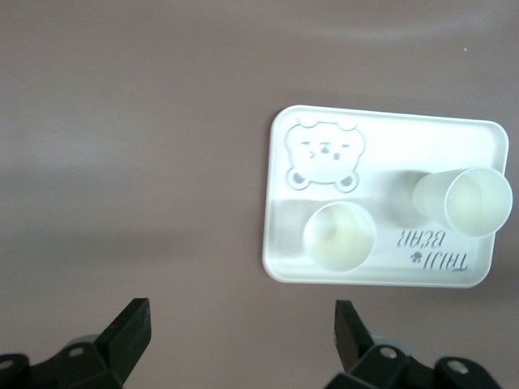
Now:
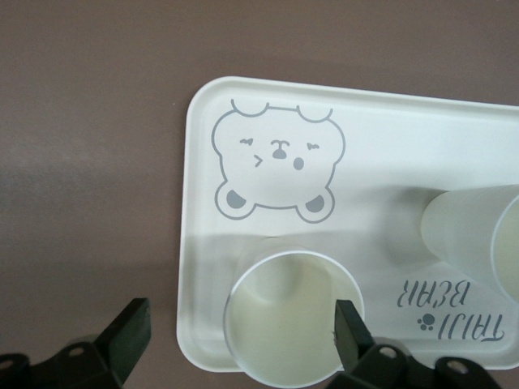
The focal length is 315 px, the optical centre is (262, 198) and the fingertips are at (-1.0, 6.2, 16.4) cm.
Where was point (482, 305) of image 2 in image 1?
[453, 246]
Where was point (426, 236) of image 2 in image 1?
[415, 201]
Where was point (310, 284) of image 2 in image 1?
[344, 230]
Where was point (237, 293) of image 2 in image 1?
[299, 235]
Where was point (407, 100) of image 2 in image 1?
[404, 117]
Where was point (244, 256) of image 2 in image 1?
[303, 213]
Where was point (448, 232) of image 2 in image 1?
[427, 197]
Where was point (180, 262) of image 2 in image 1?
[265, 217]
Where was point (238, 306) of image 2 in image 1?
[300, 243]
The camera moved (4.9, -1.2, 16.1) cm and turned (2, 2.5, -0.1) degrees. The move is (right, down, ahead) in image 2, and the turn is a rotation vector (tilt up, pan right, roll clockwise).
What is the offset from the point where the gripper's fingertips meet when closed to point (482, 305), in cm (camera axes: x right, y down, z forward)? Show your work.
Match in image 1: (453, 246)
Lens distortion: small
Corrected for the turn = (453, 246) rotated by (-2, -2.5, 0.1) degrees = (436, 256)
Shift in y = 256 - 305 = -49 px
Pixels from centre = 256 - 198 = 58 px
Depth = (focal length × move down - pixels from centre × move ahead) / shift = (315 × (-1.2) - 58 × 16.1) / (-49) = (-378 - 933.8) / (-49) = -1311.8 / (-49) = 26.8 cm
Right of the camera ≈ 19.0 cm
Down from the camera ≈ 9.2 cm
Offset = (right, down, depth) - fingertips = (19.0, 9.2, 26.8) - (-1.0, 6.2, 16.4) = (20.0, 3.0, 10.4) cm
Would closing now pinch that exact spot? no
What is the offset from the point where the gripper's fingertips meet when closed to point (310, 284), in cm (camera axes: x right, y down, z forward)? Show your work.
Match in image 1: (344, 230)
Lens distortion: small
Corrected for the turn = (344, 230) rotated by (-2, -2.5, 0.1) degrees = (330, 241)
Shift in y = 241 - 284 = -43 px
Pixels from centre = 241 - 198 = 43 px
Depth = (focal length × move down - pixels from centre × move ahead) / shift = (315 × (-1.2) - 43 × 16.1) / (-43) = (-378 - 692.3) / (-43) = -1070.3 / (-43) = 24.9 cm
Right of the camera = (x - centre x) × depth / focal length = (310 - 262) × 24.9 / 315 = 3.8 cm
Down from the camera = (y - centre y) × depth / focal length = (284 - 198) × 24.9 / 315 = 6.8 cm
Offset = (right, down, depth) - fingertips = (3.8, 6.8, 24.9) - (-1.0, 6.2, 16.4) = (4.8, 0.6, 8.5) cm
Would closing now pinch that exact spot? no
